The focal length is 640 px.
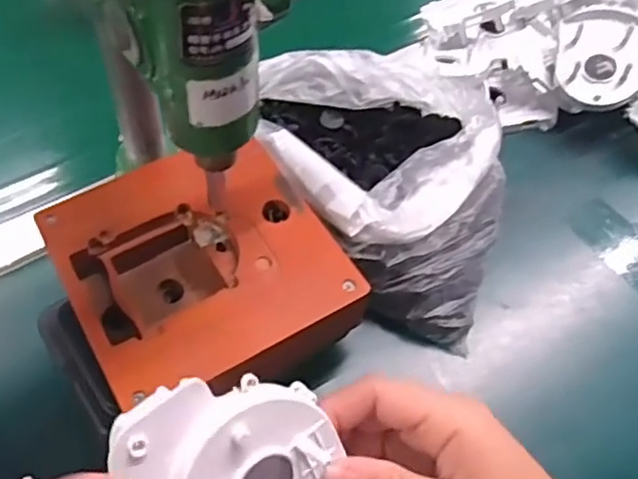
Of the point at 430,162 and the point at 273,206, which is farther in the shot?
the point at 430,162

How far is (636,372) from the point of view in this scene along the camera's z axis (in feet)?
1.400

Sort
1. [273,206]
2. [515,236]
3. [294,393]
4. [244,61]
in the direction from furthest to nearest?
[515,236] > [273,206] > [244,61] > [294,393]

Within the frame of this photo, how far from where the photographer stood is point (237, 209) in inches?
15.47

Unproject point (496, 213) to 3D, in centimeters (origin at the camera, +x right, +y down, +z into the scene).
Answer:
(12.3, -1.8, 45.4)

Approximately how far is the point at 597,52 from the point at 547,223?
144 mm

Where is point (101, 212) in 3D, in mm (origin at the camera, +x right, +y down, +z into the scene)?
(-135, -17, 391)

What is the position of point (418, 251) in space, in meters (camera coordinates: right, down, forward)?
(0.064, 0.007, 0.420)

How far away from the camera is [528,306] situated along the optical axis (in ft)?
1.512

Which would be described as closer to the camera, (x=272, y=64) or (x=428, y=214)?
(x=428, y=214)

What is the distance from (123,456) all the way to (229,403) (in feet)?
0.128

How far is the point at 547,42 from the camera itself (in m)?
0.548

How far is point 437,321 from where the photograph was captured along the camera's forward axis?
1.370ft

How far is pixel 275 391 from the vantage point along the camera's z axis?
23.2cm

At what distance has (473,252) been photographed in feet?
1.429

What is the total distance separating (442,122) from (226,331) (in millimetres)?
249

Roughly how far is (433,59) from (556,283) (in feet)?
0.677

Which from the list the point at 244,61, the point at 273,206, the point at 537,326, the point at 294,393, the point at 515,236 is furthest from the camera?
the point at 515,236

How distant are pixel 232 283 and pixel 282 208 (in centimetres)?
6.0

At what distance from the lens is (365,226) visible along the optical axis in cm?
40.0

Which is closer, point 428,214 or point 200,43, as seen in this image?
point 200,43

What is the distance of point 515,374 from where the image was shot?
1.384 ft

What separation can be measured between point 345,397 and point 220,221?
0.170 meters
